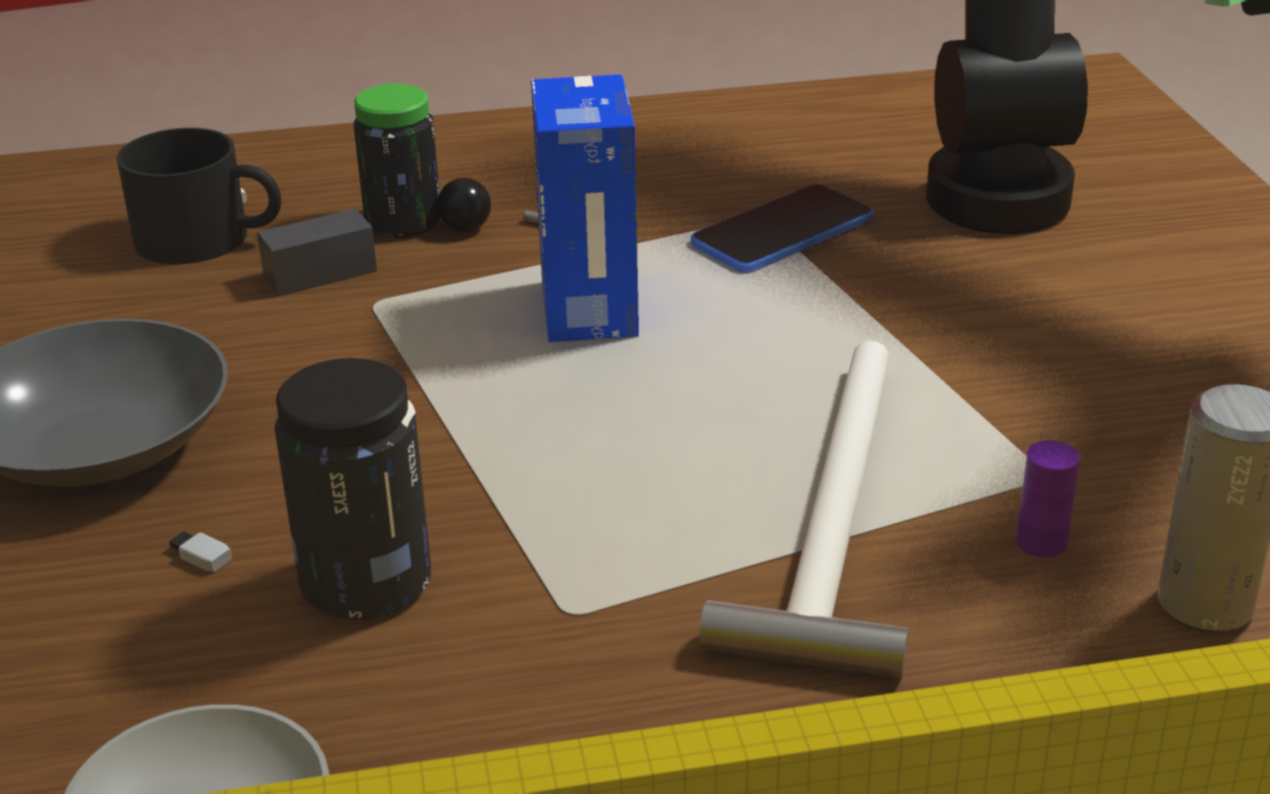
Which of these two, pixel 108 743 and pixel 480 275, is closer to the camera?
pixel 108 743

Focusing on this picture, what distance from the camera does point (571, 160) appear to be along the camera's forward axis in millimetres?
1168

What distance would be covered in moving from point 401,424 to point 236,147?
67.3 cm

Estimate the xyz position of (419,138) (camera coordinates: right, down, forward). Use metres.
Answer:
(-0.166, -0.198, 1.343)

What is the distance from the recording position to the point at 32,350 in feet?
3.88

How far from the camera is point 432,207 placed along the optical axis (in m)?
1.38

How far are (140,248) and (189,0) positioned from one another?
2949mm

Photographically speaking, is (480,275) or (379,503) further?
(480,275)

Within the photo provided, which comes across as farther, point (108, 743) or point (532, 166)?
point (532, 166)

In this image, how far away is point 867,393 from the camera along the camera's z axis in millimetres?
1134

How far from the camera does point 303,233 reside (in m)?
1.31

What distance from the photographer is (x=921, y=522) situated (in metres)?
1.06

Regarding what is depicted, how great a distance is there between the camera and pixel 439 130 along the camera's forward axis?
1.56 meters

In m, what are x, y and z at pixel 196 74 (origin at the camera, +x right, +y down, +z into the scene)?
(-0.934, -0.686, 3.729)

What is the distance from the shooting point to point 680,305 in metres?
1.28

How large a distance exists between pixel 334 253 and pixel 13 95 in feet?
8.61

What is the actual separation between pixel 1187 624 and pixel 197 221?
78.5 centimetres
